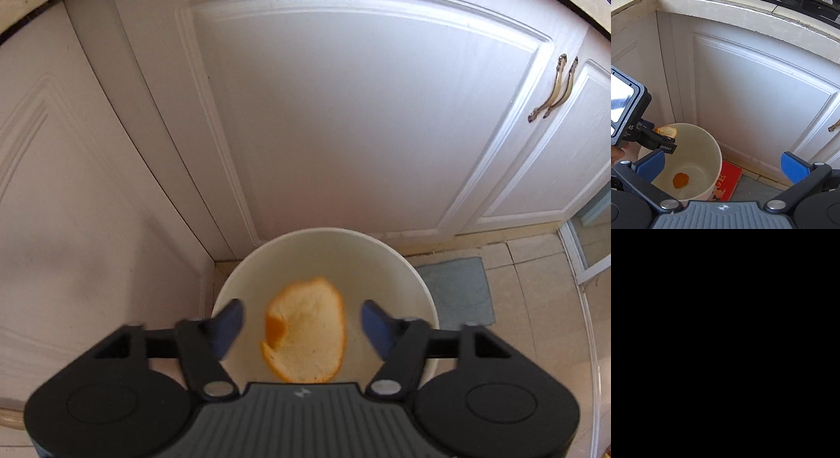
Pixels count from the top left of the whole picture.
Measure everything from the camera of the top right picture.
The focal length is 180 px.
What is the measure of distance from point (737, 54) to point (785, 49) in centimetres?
13.1

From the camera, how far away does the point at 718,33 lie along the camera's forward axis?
43.6cm

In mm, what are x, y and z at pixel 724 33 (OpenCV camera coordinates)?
(-3, -204, 427)

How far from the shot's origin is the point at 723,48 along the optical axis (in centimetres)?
46.2

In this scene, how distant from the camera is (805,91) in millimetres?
439

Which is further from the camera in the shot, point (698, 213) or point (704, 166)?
point (704, 166)

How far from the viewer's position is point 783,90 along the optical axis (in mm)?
474

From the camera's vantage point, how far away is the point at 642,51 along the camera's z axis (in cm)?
49.6

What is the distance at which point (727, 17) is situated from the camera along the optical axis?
341mm

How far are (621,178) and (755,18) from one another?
1.144 ft

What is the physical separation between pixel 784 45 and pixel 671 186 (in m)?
0.629

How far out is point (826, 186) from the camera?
0.080m

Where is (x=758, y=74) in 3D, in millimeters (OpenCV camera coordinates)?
(89, -107, 476)

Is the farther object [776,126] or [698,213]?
[776,126]

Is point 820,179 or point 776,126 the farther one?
point 776,126

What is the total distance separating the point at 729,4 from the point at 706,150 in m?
0.449

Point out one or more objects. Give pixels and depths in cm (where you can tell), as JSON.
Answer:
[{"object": "red packet", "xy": [729, 184], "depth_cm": 74.2}, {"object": "peel", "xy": [668, 130]}, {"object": "small orange scrap", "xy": [681, 181], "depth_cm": 67.6}]

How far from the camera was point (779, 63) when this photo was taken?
1.375 feet
